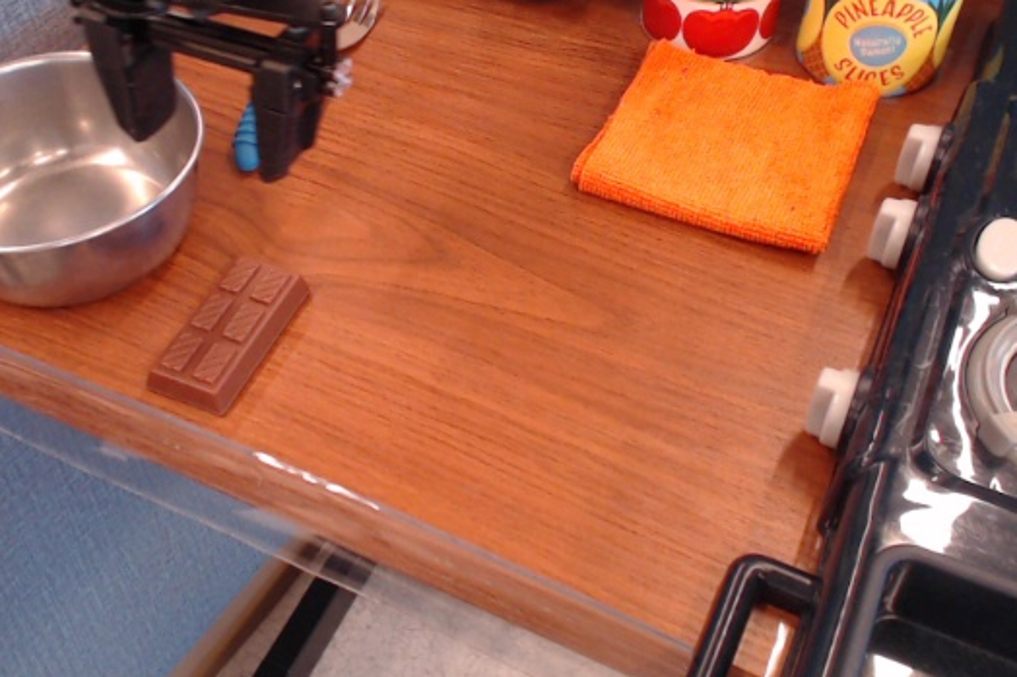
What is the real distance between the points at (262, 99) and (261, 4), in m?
0.03
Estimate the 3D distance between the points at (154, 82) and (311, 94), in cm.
6.7
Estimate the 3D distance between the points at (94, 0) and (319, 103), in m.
0.08
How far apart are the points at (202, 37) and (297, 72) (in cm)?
3.8
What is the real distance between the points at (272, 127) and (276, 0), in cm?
4.2
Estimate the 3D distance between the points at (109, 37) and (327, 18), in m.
0.08
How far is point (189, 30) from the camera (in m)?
0.39
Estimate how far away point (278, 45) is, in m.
0.38
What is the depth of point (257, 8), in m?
0.37
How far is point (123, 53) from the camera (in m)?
0.40
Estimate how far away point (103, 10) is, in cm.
38.9
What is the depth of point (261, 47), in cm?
38.3
